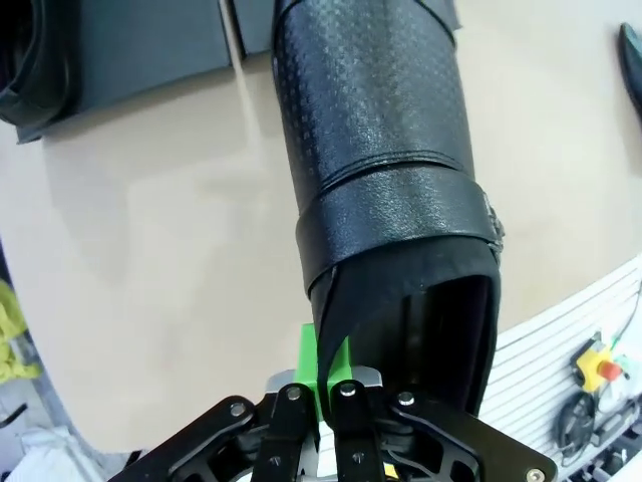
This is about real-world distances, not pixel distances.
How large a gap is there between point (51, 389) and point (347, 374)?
163.2cm

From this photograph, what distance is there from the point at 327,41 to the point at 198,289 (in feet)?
0.931

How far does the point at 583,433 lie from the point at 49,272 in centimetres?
101.9

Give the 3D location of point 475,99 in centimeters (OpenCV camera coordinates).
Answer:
(17.6, -16.9, 37.1)

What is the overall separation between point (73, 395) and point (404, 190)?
427 millimetres

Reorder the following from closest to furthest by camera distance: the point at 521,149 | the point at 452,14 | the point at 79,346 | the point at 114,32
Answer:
the point at 114,32 < the point at 452,14 < the point at 79,346 < the point at 521,149

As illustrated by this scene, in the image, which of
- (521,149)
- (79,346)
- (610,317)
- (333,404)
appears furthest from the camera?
(610,317)

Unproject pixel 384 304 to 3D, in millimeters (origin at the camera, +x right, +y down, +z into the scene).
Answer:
(17, 16, 99)

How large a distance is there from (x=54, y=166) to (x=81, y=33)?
14.7 centimetres

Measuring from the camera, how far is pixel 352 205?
0.336 feet

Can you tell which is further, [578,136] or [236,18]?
[578,136]

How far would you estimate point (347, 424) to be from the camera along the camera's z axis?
9.6 cm

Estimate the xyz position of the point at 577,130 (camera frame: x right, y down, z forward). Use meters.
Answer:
(0.353, -0.162, 0.400)

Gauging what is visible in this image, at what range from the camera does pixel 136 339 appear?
0.335 metres

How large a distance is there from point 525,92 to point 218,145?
371 mm

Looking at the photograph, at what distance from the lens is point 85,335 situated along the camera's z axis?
324mm

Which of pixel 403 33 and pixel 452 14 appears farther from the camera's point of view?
pixel 452 14

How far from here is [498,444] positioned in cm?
8.1

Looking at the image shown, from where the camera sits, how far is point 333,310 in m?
0.106

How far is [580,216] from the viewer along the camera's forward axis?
0.412 meters

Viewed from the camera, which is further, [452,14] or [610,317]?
[610,317]

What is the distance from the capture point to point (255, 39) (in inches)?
10.41

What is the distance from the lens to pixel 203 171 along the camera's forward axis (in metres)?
0.331
